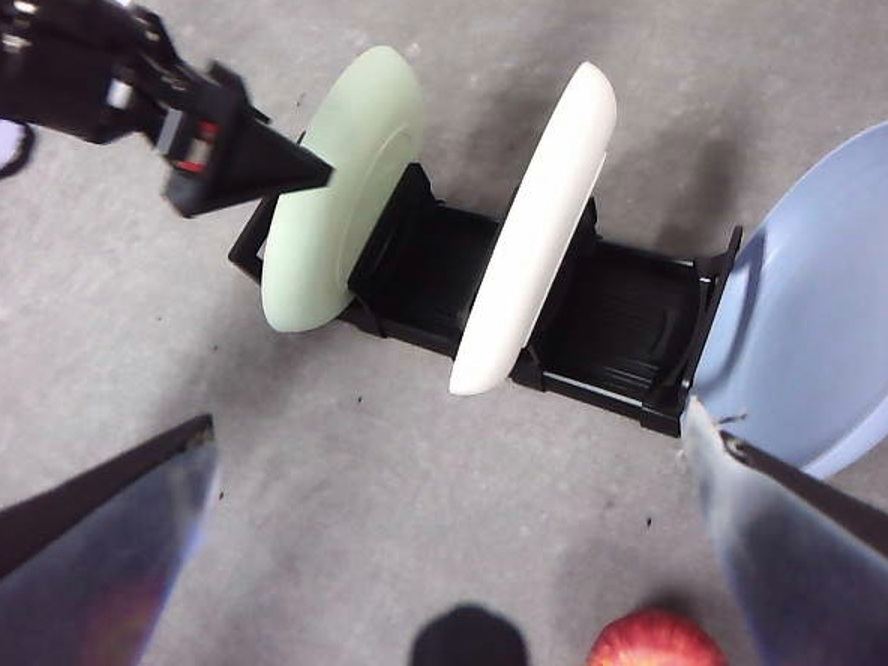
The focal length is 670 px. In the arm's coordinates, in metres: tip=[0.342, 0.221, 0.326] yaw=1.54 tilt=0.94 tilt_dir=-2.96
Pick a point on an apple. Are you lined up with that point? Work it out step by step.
Apple: pixel (651, 636)
Going straight down, the gripper lands at: (602, 617)
Gap right in the picture ≈ 0.033 m
Gap up in the picture ≈ -0.042 m
Picture right, in the arm's axes = (cos(yaw), sin(yaw)) = (cos(1.54), sin(1.54)) = (0.031, 1.000)
Picture up, in the arm's axes = (-sin(yaw), cos(yaw)) = (-1.000, 0.031)
Move = gap right * picture right + gap up * picture up = 0.033 * (0.031, 1.000) + (-0.042) * (-1.000, 0.031) = (0.043, 0.032) m
New position = tip + move = (0.342, 0.221) + (0.043, 0.032) = (0.385, 0.253) m
Length of the move = sqrt(0.043^2 + 0.032^2) = 0.054 m
Lined up (within 0.02 m)? 0.054 >= 0.02, so no
